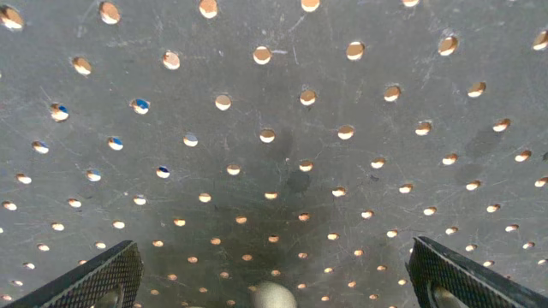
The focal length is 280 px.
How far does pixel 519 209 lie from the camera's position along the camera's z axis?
11.6 cm

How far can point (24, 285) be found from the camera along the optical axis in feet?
0.476

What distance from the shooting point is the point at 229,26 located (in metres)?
0.078

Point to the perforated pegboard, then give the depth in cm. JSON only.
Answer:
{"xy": [274, 128], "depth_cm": 9.6}

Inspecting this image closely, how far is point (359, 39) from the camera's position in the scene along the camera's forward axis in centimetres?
8.0

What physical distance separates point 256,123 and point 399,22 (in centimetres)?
5.2

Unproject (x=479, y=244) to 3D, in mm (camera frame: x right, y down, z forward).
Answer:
(98, 41, 127)

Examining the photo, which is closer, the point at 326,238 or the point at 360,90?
the point at 360,90

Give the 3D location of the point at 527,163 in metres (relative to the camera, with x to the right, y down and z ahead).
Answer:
(0.098, 0.003, 0.104)

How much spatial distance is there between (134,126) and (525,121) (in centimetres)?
13.5

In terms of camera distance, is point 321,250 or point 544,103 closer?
point 544,103

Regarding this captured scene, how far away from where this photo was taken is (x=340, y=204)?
11.4cm

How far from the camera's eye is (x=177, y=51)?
0.271 feet

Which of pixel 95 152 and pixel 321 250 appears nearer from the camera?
pixel 95 152

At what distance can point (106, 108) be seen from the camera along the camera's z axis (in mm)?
92

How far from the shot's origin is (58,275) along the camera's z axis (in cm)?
14.0

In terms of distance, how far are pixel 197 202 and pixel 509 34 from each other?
118 millimetres

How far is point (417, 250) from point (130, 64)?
0.352 ft
